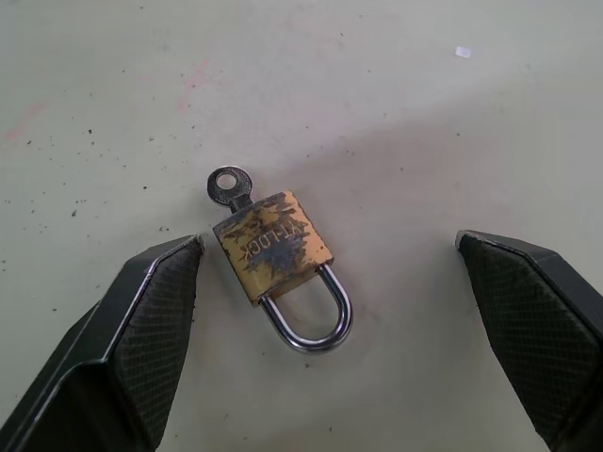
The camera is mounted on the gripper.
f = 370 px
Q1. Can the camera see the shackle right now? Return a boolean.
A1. true

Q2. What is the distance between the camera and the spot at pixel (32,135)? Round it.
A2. 5 inches

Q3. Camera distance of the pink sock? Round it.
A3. There isn't a pink sock in this view.

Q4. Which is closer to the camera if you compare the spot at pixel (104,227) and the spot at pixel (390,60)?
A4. the spot at pixel (104,227)

